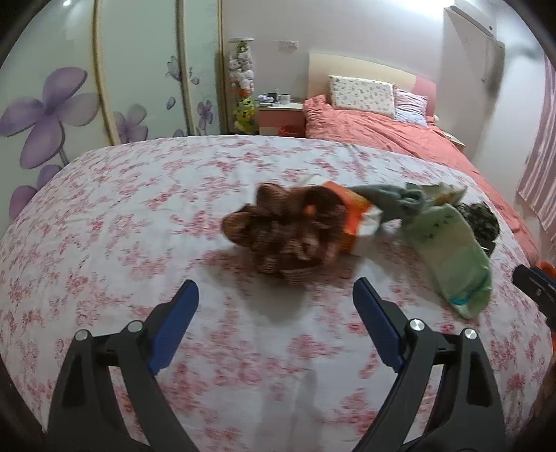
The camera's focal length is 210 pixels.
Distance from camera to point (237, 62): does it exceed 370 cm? no
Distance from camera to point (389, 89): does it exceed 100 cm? yes
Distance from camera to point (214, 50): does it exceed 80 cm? yes
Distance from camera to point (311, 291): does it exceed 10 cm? yes
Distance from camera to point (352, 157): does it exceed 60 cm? no
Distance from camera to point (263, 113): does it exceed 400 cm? no
